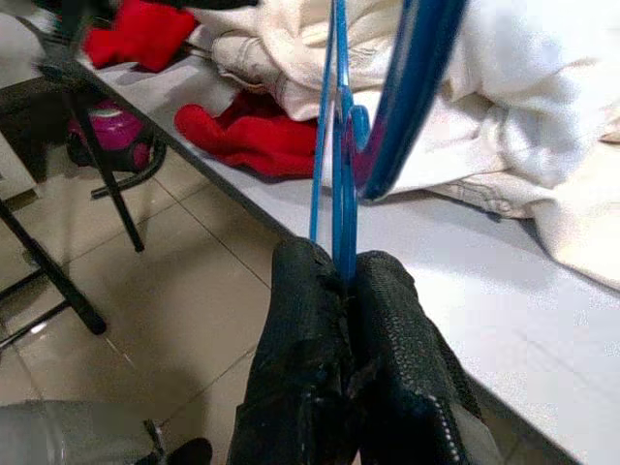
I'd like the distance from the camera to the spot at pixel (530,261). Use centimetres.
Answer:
24.7 cm
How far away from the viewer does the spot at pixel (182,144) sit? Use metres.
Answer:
0.318 m
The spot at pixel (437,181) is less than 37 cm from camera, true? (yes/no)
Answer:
yes
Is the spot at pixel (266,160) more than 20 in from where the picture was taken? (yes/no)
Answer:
no
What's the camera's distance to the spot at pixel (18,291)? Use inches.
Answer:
42.9 in
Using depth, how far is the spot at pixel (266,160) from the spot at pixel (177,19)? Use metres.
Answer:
0.245 m
